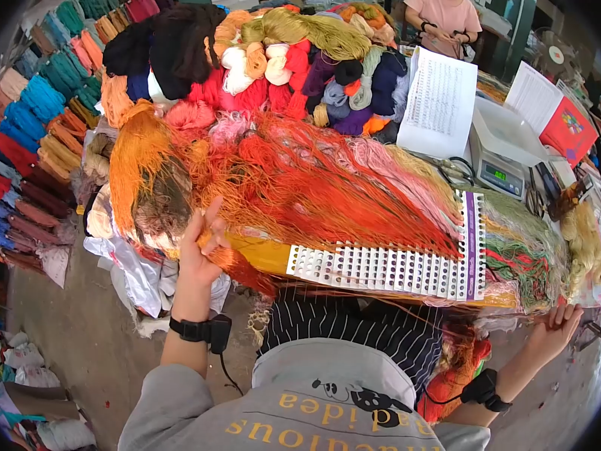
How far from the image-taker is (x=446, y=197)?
1.435ft

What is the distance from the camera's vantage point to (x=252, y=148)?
0.510m

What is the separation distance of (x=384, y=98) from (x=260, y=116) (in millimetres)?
304

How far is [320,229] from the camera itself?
1.554 ft

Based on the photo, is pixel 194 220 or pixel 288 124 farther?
pixel 288 124

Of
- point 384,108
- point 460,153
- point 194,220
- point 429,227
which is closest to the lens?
point 194,220

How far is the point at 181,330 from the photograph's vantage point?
1.048 ft

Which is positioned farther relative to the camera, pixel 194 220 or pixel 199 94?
pixel 199 94

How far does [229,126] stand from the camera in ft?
1.733

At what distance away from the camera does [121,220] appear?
0.480 metres

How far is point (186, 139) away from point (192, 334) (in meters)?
0.462

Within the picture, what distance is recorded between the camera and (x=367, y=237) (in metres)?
0.453

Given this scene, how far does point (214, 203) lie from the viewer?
39.3 centimetres

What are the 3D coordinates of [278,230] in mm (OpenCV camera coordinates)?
(-49, 12, 507)

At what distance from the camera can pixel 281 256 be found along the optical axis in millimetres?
484

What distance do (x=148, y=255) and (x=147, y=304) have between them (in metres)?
0.448

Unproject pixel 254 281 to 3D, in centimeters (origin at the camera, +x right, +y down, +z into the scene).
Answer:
(-10.8, 13.1, 52.5)

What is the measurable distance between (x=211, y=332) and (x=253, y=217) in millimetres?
275

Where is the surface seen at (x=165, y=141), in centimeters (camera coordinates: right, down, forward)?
(-32.6, -20.4, 46.5)

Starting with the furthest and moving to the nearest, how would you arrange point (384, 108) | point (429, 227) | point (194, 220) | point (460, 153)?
point (460, 153) → point (384, 108) → point (429, 227) → point (194, 220)

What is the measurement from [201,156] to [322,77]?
1.160ft

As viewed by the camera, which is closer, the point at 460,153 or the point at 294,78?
the point at 294,78

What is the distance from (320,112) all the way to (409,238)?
350 millimetres
